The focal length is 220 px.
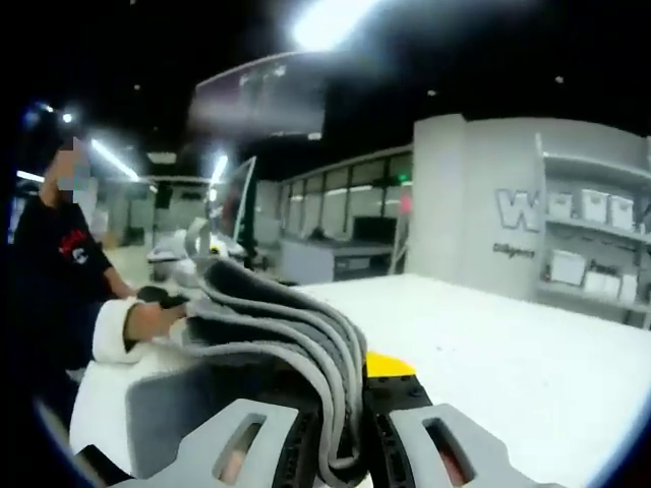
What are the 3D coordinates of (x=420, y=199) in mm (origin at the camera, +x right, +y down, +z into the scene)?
(1009, -667, 2523)

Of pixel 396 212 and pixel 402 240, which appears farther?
pixel 396 212

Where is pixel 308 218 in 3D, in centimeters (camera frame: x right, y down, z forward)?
(-81.8, -91.2, 556.5)

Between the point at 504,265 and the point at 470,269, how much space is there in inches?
17.04

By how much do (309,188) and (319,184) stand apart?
1.469 feet

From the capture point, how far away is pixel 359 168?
4210 millimetres

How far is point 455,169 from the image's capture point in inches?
84.81

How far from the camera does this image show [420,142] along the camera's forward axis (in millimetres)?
2455

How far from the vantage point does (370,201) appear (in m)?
4.029

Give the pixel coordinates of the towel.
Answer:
(295,325)

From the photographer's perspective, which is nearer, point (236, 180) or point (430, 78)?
point (236, 180)

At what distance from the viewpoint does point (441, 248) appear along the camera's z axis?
2.356 m

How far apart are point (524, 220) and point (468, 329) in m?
2.196

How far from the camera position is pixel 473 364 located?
28.4 cm

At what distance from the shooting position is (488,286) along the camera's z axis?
2.046 m

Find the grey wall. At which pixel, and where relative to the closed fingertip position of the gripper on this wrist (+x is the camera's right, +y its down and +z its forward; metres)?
[478, 234], offset (1.606, -0.273, 2.020)

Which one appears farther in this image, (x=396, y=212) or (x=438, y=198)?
(x=396, y=212)

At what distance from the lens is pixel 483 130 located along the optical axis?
192.4 centimetres

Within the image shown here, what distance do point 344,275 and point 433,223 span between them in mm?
1234
